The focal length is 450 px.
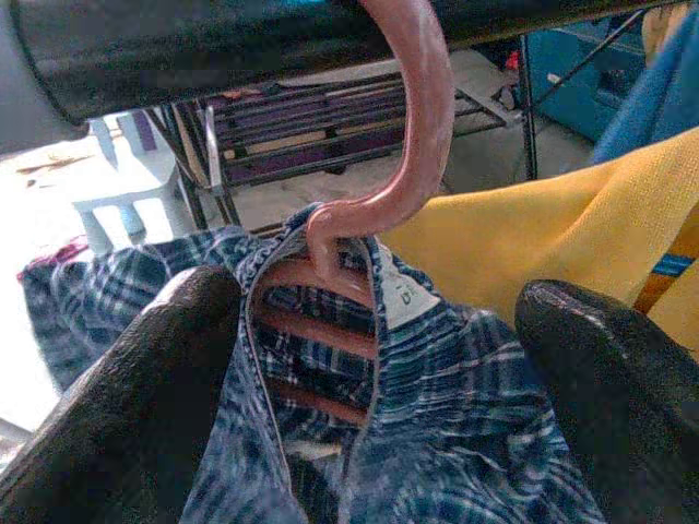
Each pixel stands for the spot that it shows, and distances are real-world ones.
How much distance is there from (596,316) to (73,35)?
95mm

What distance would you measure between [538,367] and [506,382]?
0.03 meters

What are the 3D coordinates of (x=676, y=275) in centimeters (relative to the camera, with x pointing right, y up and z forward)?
(12.1, -0.5, 16.4)

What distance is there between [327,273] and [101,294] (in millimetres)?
94

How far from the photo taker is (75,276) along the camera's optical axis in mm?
158

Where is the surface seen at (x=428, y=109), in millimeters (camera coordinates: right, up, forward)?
(12, 24, 70)

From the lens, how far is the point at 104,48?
0.229ft

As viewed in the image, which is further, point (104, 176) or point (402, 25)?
point (104, 176)

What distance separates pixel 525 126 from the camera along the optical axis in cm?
74.2

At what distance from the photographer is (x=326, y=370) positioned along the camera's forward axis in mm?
133

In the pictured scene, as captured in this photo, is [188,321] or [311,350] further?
[311,350]

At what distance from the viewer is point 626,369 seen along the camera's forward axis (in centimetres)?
6.4

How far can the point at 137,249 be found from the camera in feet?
0.49

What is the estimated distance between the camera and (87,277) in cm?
15.6

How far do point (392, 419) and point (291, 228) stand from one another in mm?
61

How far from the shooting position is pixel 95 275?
155 mm

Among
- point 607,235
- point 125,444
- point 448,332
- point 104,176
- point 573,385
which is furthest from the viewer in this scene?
point 104,176

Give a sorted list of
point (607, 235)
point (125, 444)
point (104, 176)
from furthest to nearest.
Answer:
point (104, 176) → point (607, 235) → point (125, 444)

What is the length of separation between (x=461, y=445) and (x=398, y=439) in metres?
0.02

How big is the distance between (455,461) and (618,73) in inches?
31.21

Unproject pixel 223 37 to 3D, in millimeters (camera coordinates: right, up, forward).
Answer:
(-22, 37, 73)

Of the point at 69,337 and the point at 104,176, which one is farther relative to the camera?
the point at 104,176

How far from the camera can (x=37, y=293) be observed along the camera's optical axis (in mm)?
162
